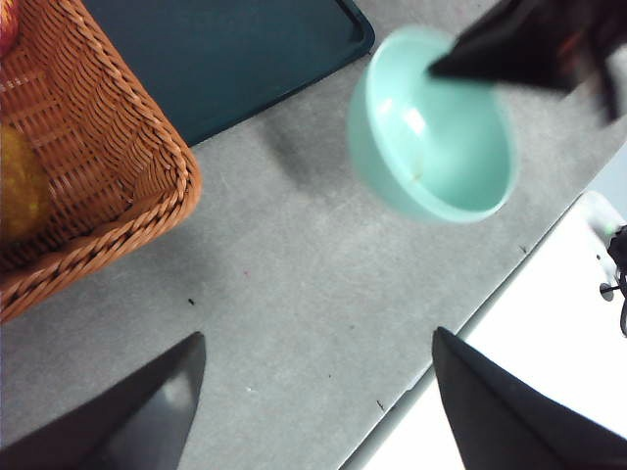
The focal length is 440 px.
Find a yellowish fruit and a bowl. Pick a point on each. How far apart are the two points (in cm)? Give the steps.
Yellowish fruit: at (15, 187), depth ≈ 23.7 cm
Bowl: at (436, 137), depth ≈ 34.8 cm
Gap in the image plane ≈ 25.8 cm
Depth gap = 34.8 - 23.7 = 11.1 cm
Total distance = sqrt(gap in the image plane^2 + depth gap^2) = sqrt(25.8^2 + 11.1^2) = 28.1 cm
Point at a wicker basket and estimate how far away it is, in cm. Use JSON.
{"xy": [119, 147], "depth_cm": 29.3}
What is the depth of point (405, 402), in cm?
34.2
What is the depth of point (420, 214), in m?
0.277
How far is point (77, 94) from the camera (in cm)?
29.4
